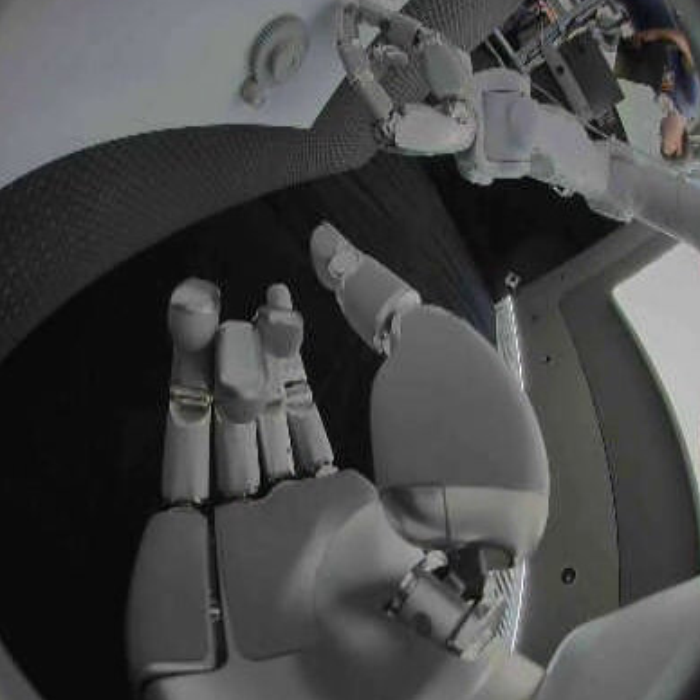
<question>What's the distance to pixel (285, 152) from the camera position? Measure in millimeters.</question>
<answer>320mm</answer>
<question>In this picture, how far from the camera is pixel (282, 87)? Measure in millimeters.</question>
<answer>190mm</answer>
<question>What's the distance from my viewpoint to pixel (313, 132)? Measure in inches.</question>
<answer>12.9in</answer>
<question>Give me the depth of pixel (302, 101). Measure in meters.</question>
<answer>0.236m</answer>
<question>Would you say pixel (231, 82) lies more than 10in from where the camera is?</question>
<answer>No</answer>
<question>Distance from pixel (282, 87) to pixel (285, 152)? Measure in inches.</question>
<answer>5.3in</answer>
